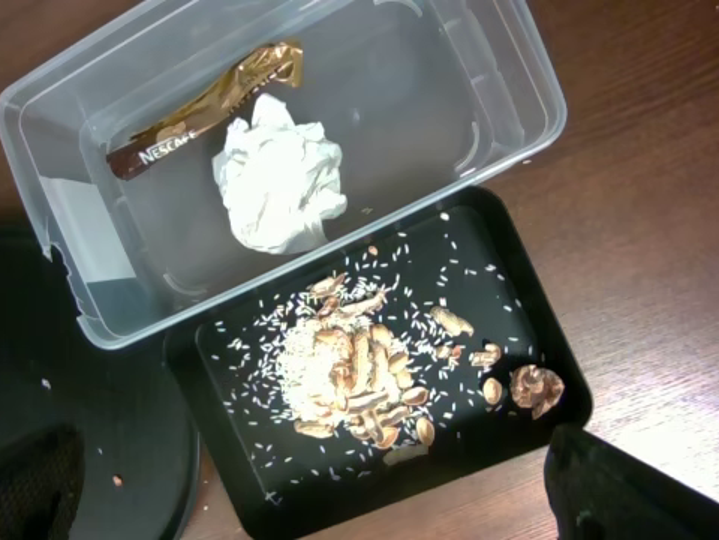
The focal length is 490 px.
Query: Sideways and up-down adjustment to point the claw at the gold-brown wrapper?
Result: Jog 85 millimeters left and 27 millimeters up.
Query: Along the approach direction, how far must the gripper still advance to reach the black tray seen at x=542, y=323?
Result: The black tray: 236 millimeters.
Query: Could you estimate how far the white tissue is from the fingertips of the gripper?
Result: approx 266 millimeters
Query: if the hand moves 170 millimeters straight ahead, does it still fall short of the food scraps
True or false?
Result: true
Query: For alignment with the food scraps, is a left correction of the hand required? True or false?
Result: false
Query: What's the camera's distance to the gold-brown wrapper?
Result: 377 millimeters from the camera.
Query: In which direction and by how much should the end effector translate sideways to align with the black tray?
Result: I'd say 168 millimeters right.
